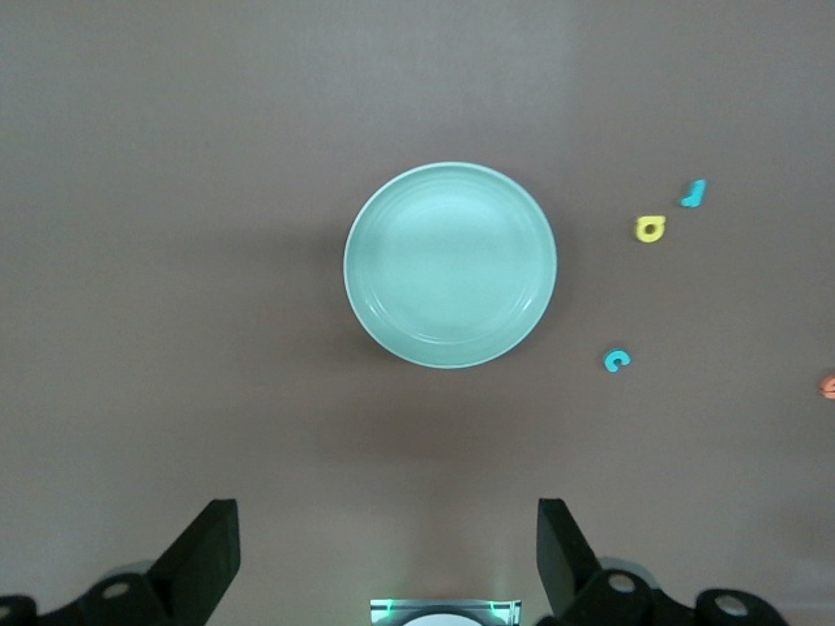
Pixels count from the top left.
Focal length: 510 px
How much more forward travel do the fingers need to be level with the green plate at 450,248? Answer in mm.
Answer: ~329 mm.
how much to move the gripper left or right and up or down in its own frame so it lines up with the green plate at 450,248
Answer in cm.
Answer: 3.8 cm right and 10.1 cm up.
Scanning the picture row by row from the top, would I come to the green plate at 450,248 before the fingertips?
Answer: Yes.
